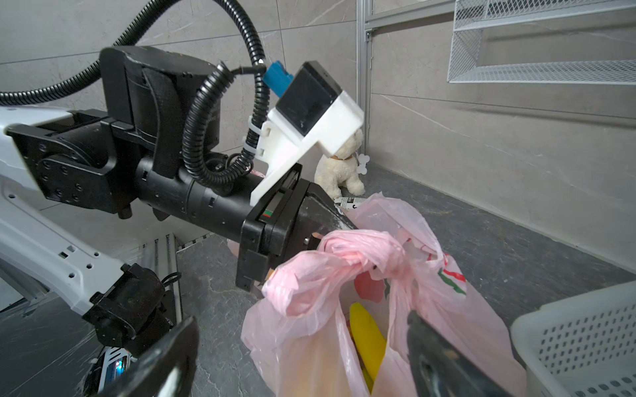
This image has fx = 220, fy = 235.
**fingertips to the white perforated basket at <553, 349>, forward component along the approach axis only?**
9.9cm in the pointing direction.

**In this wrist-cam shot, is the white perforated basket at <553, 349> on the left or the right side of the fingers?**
Pretty sure it's right.

